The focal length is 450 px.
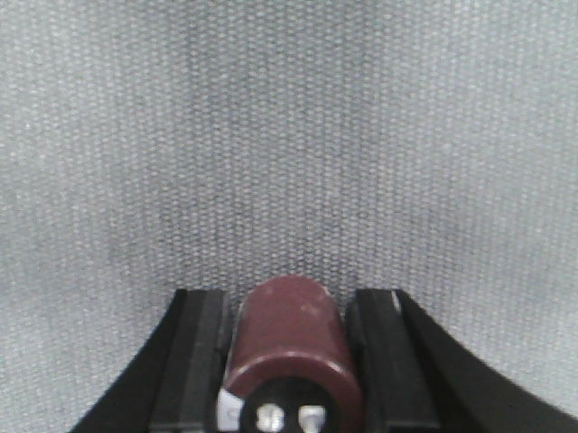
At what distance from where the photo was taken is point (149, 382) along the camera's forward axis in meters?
0.08

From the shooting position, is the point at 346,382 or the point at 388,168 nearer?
the point at 346,382

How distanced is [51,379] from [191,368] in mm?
82

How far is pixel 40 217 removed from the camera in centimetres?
12.6

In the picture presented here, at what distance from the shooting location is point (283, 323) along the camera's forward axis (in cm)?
9.5

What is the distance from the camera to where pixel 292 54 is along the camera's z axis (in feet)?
0.39

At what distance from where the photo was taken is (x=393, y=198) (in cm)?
12.7

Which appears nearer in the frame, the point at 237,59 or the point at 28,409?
the point at 237,59

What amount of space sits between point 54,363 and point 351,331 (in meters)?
0.09

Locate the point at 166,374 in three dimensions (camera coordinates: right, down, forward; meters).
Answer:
(-0.021, 0.030, 0.080)

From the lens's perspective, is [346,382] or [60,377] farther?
[60,377]

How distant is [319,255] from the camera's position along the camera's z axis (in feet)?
0.43

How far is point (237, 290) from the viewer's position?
131mm

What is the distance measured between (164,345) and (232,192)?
5.0 centimetres

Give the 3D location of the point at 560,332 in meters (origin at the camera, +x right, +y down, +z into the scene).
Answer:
(0.081, 0.039, 0.135)

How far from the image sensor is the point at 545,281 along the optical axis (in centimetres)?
13.1

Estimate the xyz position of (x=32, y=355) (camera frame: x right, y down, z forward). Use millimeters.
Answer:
(-77, 46, 136)

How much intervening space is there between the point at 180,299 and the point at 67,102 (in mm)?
62

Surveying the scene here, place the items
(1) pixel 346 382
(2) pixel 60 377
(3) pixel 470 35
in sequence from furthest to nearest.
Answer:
(2) pixel 60 377
(3) pixel 470 35
(1) pixel 346 382

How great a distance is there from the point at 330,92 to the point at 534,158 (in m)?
0.06

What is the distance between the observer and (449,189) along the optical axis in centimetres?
12.6

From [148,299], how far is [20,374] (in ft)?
0.16

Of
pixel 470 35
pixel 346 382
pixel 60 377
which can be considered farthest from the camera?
pixel 60 377
